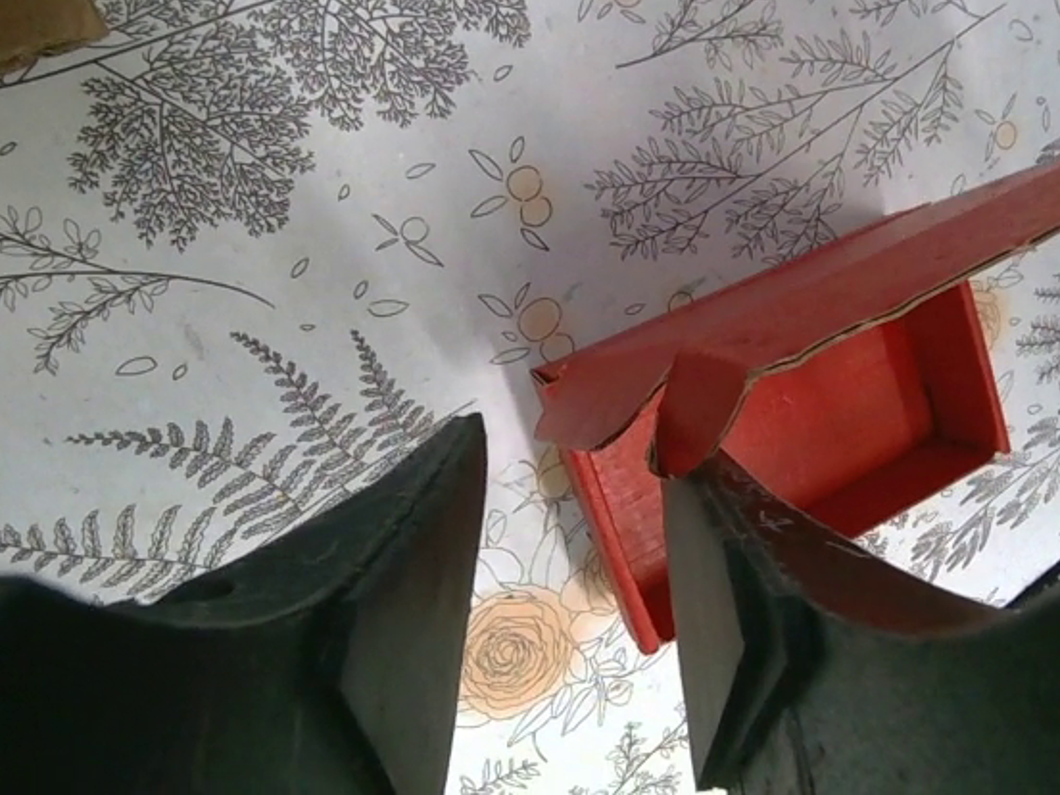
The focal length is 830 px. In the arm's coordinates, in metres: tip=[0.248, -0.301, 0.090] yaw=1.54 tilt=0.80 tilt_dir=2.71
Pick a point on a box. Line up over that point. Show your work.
Box: at (847, 429)
Going straight down, the gripper lands at: (464, 370)
Error right in the image ≈ 0.125 m
Error up in the image ≈ -0.027 m
Image right, in the arm's axes = (cos(yaw), sin(yaw)) = (cos(1.54), sin(1.54)) = (0.031, 1.000)
Image up, in the arm's axes = (-sin(yaw), cos(yaw)) = (-1.000, 0.031)
Move = error right · image right + error up · image up = 0.125 · (0.031, 1.000) + (-0.027) · (-1.000, 0.031) = (0.031, 0.124) m
New position = tip + move = (0.248, -0.301) + (0.031, 0.124) = (0.279, -0.177) m
Length of the move = √(0.031² + 0.124²) = 0.128 m
Already lined up (within 0.02 m)? 0.128 ≥ 0.02, so no
